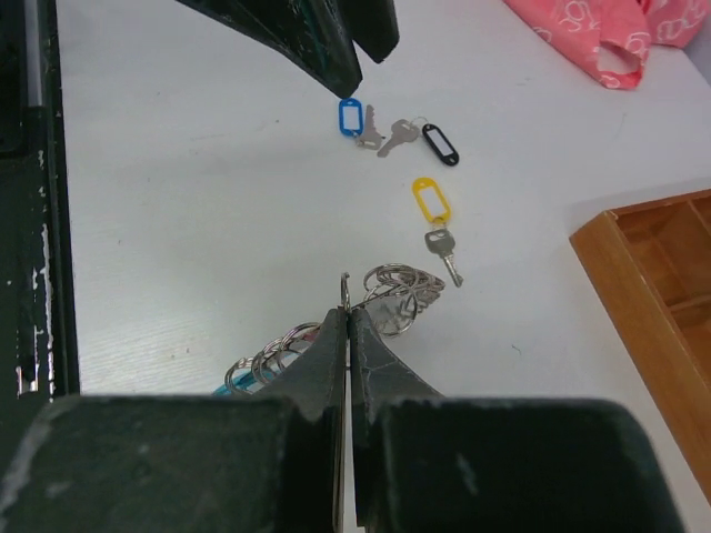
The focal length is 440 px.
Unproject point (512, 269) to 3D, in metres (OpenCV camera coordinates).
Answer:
(0.133, 0.001, 0.366)

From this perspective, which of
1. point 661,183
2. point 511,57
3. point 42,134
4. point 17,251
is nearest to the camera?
point 17,251

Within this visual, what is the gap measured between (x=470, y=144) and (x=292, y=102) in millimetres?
174

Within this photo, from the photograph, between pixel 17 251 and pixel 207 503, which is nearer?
pixel 207 503

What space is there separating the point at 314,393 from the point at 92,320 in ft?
0.920

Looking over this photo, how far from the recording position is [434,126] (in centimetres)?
41.2

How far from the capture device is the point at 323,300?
12.92 inches

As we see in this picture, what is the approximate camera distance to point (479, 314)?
344mm

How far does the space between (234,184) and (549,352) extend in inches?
11.29

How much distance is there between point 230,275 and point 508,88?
0.351m

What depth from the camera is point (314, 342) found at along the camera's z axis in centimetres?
11.0

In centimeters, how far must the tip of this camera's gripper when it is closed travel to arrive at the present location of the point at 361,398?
7.2

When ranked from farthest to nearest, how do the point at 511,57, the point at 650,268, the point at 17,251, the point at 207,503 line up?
1. the point at 511,57
2. the point at 650,268
3. the point at 17,251
4. the point at 207,503

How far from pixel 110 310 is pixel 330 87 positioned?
23.8 centimetres

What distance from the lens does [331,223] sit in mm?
357

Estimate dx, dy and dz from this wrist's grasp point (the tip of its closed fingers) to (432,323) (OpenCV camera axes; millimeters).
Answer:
(61, 26, 185)

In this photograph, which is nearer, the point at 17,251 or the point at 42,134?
the point at 17,251

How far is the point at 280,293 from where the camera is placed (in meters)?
0.325

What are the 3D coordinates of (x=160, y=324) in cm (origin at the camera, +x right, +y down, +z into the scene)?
(-13.7, 4.0, 30.3)

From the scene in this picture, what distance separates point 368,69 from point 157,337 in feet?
1.056

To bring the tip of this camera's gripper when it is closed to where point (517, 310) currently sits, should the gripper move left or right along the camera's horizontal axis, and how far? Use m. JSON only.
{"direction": "right", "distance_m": 0.133}

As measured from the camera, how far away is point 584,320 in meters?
0.357

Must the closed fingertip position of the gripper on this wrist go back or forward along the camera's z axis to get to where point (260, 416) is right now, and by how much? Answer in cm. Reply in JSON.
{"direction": "back", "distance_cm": 11.7}

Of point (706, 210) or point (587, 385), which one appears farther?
point (706, 210)

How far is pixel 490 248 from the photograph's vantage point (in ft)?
1.218

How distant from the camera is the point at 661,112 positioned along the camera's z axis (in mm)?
483

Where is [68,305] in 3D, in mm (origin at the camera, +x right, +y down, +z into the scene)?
(-199, 26, 298)
